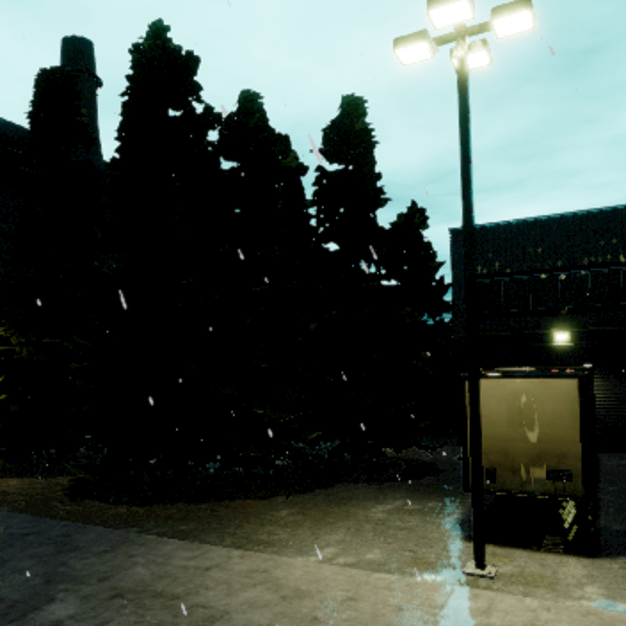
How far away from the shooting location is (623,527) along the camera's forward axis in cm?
1315

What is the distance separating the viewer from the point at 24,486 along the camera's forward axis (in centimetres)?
1795

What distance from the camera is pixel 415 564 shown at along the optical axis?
10.6m

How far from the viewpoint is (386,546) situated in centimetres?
1168

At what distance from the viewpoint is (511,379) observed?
11.8 m

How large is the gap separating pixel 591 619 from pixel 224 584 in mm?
5458

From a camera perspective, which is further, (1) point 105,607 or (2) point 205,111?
(2) point 205,111

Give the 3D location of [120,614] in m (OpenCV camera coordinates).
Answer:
(-2.87, 4.47, 7.94)

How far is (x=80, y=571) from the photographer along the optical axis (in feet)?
31.8

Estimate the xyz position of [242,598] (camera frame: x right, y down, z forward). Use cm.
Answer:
(-112, 448, 857)

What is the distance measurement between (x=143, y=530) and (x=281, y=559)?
4196mm

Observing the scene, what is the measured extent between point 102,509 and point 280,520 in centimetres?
505

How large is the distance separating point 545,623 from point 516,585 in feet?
5.95

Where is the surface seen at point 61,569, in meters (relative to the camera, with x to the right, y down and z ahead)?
(-4.61, 4.70, 9.76)

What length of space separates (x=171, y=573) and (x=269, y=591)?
77.0 inches

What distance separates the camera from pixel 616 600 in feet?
29.7

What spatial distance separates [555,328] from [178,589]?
2124 cm

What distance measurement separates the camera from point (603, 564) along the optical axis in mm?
10682

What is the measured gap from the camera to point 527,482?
37.9 feet
